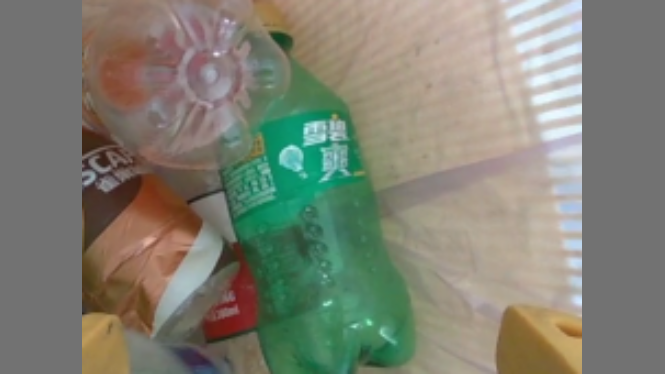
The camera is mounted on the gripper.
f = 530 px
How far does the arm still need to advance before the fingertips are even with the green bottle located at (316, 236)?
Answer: 92 millimetres
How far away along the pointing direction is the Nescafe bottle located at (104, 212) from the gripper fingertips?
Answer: 101 millimetres
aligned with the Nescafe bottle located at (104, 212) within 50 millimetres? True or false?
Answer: false
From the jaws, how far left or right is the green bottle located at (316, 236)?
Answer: 3 millimetres to the right
